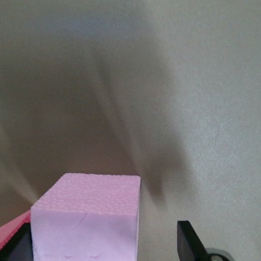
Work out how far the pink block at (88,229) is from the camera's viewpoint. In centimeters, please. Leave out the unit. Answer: 12.2
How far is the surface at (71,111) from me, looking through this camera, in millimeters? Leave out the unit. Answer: 174
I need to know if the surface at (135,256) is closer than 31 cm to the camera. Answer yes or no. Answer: Yes
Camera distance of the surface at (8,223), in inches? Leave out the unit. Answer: 7.2
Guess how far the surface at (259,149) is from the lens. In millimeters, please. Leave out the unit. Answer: 169
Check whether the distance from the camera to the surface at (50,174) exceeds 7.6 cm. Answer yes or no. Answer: Yes
